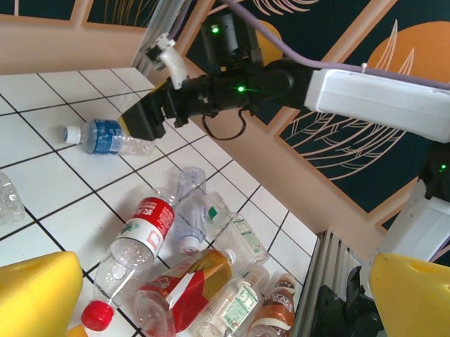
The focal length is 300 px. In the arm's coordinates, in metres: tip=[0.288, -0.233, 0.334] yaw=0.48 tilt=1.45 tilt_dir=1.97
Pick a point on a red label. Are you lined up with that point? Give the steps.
Red label: at (152, 210)
Spot straight below the gripper: below the image
Error right in the image ≈ 0.032 m
Error up in the image ≈ 0.262 m
Image right, in the arm's axes = (cos(yaw), sin(yaw)) = (cos(0.48), sin(0.48)) = (0.887, 0.462)
Image up, in the arm's axes = (-sin(yaw), cos(yaw)) = (-0.462, 0.887)
Move = error right × image right + error up × image up = 0.032 × (0.887, 0.462) + 0.262 × (-0.462, 0.887) = (-0.093, 0.247) m
Target = tip + move = (0.288, -0.233) + (-0.093, 0.247) = (0.195, 0.014) m
Distance to move = √((-0.093)² + 0.247²) = 0.264 m
Lined up (within 0.02 m)? 0.264 ≥ 0.02, so no
